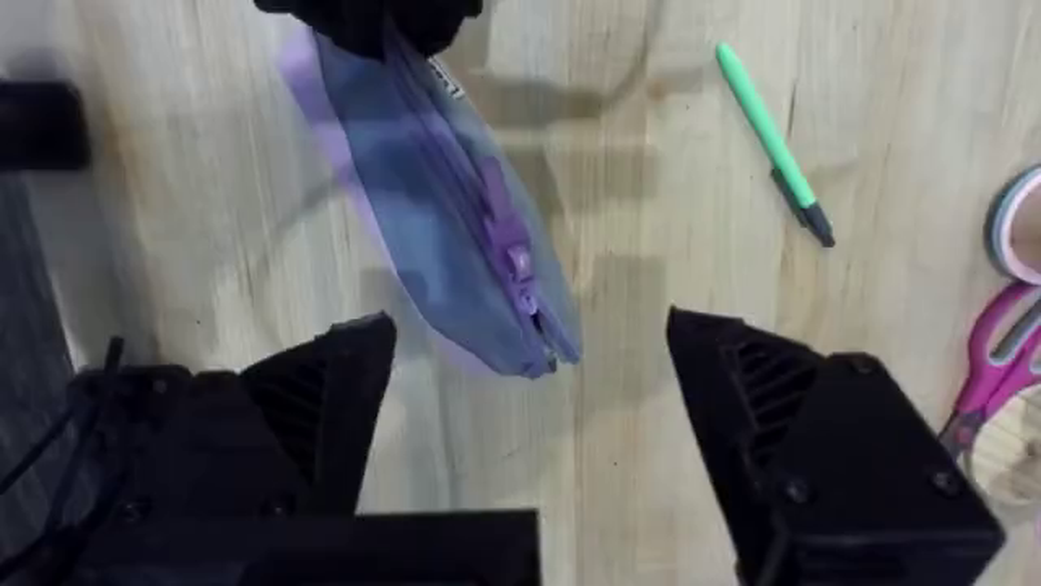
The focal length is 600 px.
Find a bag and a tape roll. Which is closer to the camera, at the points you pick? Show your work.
Bag: at (436, 209), depth: about 27.4 cm
Tape roll: at (1015, 220), depth: about 37.6 cm
Compare the depths: 27.4 < 37.6
Closer to the camera: bag
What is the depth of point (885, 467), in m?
0.11
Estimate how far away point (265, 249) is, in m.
0.36
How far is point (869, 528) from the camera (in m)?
0.10
